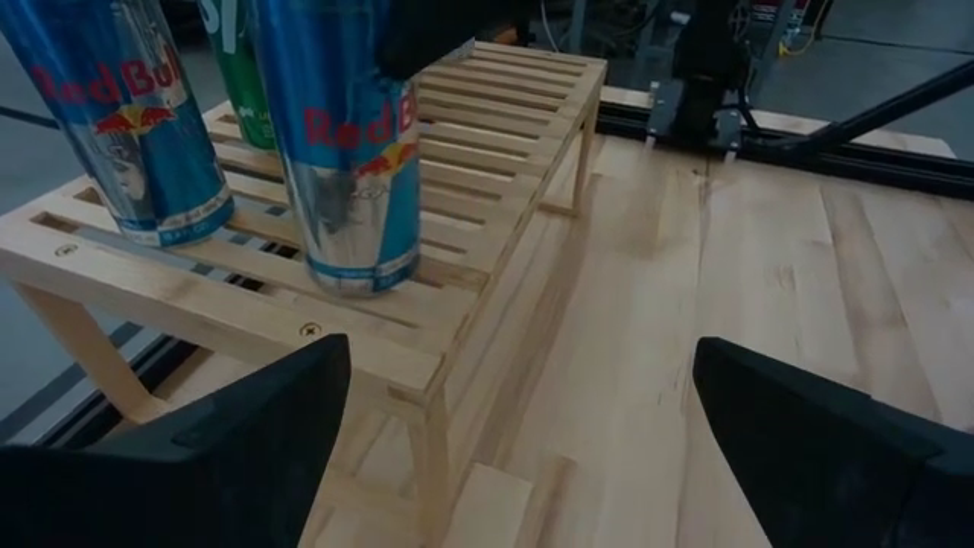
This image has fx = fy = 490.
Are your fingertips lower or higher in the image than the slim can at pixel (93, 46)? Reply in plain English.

In the image, the fingertips appear lower than the slim can at pixel (93, 46).

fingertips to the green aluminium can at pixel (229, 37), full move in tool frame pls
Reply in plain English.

The TCP reaches the green aluminium can at pixel (229, 37) after a tool-frame translation of 145 mm left, 87 mm up and 181 mm forward.

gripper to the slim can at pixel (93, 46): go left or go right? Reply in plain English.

Relative to the end effector, the slim can at pixel (93, 46) falls on the left.

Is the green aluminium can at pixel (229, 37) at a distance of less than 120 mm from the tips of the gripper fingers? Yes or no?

no

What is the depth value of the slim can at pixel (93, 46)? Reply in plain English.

From where the picture was taken, the slim can at pixel (93, 46) is about 176 mm away.

